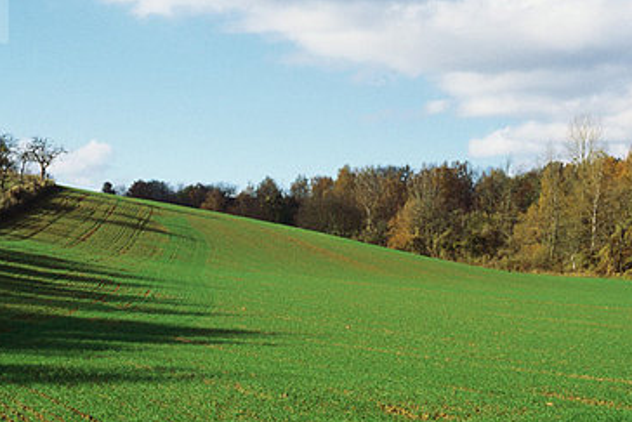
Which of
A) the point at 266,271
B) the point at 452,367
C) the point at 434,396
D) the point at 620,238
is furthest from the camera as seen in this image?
the point at 620,238

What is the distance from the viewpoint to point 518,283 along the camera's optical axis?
56.7 meters

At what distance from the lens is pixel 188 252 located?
2177 inches

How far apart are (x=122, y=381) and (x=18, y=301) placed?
45.9ft

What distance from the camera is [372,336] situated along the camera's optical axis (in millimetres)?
22479

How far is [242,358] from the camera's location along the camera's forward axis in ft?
55.0

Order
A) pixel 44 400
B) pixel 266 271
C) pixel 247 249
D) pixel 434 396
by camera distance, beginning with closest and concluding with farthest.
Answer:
1. pixel 44 400
2. pixel 434 396
3. pixel 266 271
4. pixel 247 249

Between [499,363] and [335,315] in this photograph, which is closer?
[499,363]

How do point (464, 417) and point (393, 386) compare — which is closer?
point (464, 417)

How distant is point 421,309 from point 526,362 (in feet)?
44.2

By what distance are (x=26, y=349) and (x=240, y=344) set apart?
615 centimetres

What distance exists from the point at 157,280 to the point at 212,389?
25411 mm

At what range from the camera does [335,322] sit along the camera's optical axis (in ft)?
84.3

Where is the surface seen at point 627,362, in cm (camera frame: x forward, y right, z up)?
(1931, 922, -453)

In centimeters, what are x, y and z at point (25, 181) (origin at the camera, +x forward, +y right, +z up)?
(7247, -3413, 345)

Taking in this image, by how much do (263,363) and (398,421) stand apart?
5.52 meters

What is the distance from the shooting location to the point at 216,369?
50.1 feet

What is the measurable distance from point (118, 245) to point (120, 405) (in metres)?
44.1

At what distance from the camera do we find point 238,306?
2899cm

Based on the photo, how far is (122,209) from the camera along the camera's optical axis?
75853 millimetres

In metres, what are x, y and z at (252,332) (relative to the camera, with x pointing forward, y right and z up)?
(21.74, -2.22, -4.25)

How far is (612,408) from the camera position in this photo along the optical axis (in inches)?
517

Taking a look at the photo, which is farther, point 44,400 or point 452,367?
point 452,367
